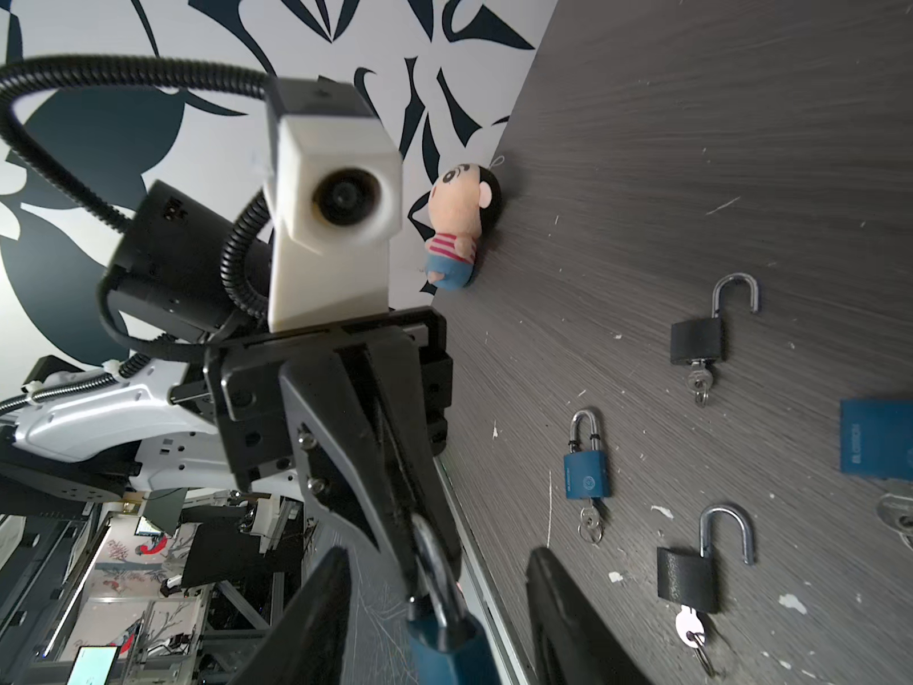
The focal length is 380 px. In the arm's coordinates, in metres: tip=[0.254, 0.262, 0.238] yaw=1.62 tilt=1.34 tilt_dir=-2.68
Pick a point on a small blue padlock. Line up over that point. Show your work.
Small blue padlock: pixel (449, 649)
Spot straight below the gripper: (451, 567)
Error right in the image: about -0.003 m
Error up in the image: about -0.016 m
Image right, in the arm's axes = (cos(yaw), sin(yaw)) = (cos(1.62), sin(1.62)) = (-0.049, 0.999)
Image up, in the arm's axes = (-sin(yaw), cos(yaw)) = (-0.999, -0.049)
Move = error right * image right + error up * image up = -0.003 * (-0.049, 0.999) + (-0.016) * (-0.999, -0.049) = (0.016, -0.002) m
Target = tip + move = (0.254, 0.262) + (0.016, -0.002) = (0.270, 0.260) m
Distance to move = sqrt(0.016^2 + (-0.002)^2) = 0.016 m
Already lined up (within 0.02 m)? 0.016 < 0.02, so yes
